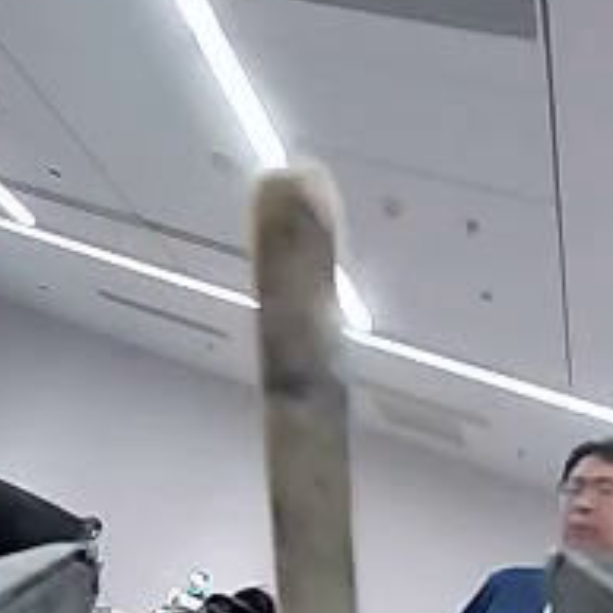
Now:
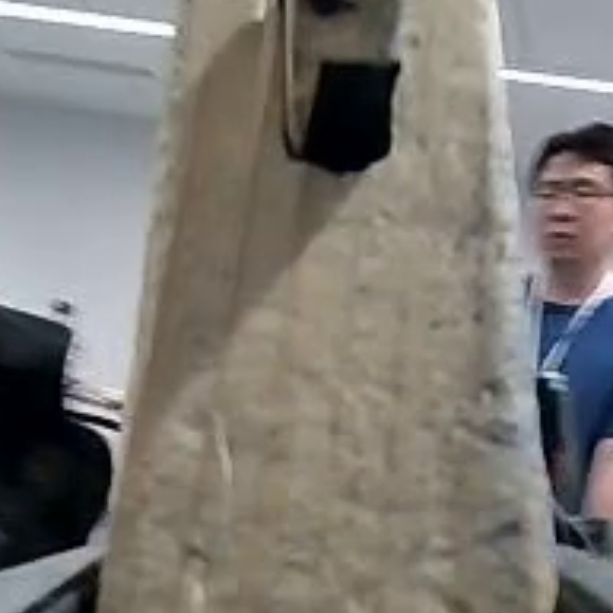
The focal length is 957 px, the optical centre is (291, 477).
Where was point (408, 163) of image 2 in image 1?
moved
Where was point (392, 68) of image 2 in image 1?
moved
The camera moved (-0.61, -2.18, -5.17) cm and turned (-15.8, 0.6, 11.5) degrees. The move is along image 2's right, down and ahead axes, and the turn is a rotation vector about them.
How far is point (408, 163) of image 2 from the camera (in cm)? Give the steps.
Match in image 1: it moved, so can't triangulate
Depth ≈ 9.8 cm
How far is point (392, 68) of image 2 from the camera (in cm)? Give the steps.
Match in image 1: it moved, so can't triangulate
Depth ≈ 9.6 cm
